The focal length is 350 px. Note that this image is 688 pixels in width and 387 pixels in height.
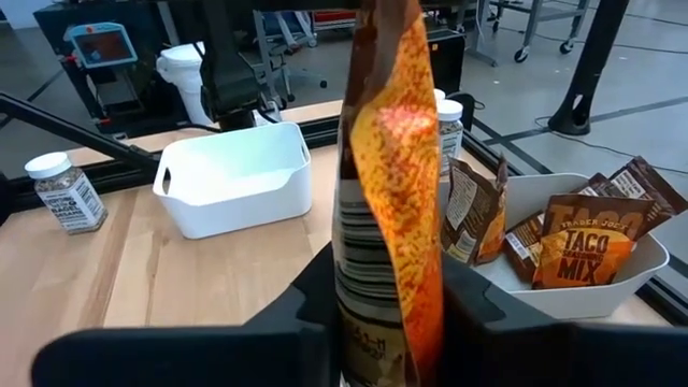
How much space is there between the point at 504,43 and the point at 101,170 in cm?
418.8

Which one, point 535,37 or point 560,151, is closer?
point 560,151

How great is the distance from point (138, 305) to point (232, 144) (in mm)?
255

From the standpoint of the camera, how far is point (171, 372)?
36 mm

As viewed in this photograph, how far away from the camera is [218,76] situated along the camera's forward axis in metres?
0.498

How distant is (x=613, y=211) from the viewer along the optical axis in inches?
11.46

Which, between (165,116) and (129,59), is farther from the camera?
(165,116)

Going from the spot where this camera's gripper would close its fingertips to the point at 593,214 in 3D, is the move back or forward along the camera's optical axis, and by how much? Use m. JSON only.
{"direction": "forward", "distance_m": 0.188}

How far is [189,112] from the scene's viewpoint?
2.182 metres

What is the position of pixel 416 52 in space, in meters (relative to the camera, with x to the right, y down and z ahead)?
(0.013, -0.026, 0.063)

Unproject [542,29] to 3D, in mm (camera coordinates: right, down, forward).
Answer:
(2344, -1982, 4110)

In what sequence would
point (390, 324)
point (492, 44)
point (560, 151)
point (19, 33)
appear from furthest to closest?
point (19, 33) → point (492, 44) → point (560, 151) → point (390, 324)

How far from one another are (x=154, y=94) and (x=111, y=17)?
1.663ft

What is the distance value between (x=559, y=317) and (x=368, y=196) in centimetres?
35.7

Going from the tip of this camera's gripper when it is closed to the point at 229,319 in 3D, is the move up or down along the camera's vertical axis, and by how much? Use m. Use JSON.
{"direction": "down", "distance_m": 0.111}

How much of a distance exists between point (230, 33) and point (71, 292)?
0.383 meters

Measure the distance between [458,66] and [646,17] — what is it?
11.544 feet

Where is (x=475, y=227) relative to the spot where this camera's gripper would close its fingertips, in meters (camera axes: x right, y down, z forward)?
(0.120, 0.014, 0.239)

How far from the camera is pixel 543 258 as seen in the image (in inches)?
13.18

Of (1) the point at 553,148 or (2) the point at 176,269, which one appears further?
(1) the point at 553,148

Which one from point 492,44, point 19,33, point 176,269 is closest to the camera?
point 176,269

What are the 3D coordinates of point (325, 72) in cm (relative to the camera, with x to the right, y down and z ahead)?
(-19.1, -112.5, 317.7)

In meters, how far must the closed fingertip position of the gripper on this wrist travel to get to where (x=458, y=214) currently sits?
0.273

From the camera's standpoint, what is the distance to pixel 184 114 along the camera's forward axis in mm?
2404

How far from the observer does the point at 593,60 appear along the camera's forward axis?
2.020 m

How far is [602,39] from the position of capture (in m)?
1.940

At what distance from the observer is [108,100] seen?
93.94 inches
